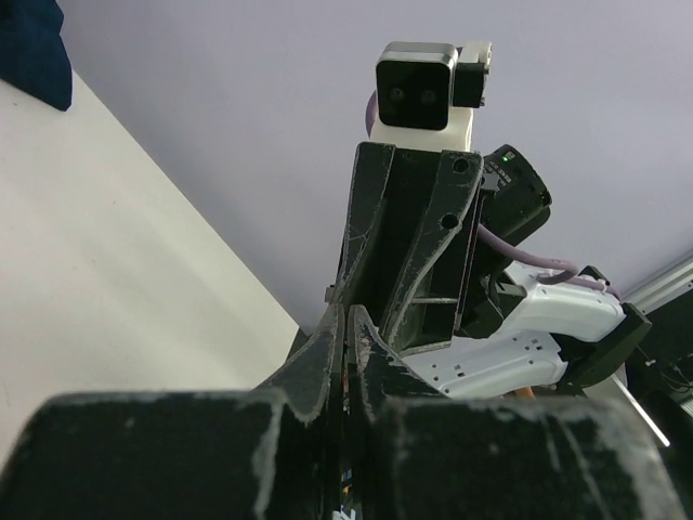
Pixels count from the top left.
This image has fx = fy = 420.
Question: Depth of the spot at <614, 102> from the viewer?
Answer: roughly 65.2 centimetres

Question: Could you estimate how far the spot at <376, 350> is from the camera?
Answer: roughly 10.1 centimetres

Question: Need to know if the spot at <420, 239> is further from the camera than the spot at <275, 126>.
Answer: no

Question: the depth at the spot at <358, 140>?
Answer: roughly 69.7 centimetres

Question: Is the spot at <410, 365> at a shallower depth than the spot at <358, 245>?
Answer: no

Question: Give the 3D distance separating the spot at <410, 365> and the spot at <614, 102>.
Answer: roughly 52.5 centimetres

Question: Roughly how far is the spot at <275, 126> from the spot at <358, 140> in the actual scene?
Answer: roughly 14.0 centimetres

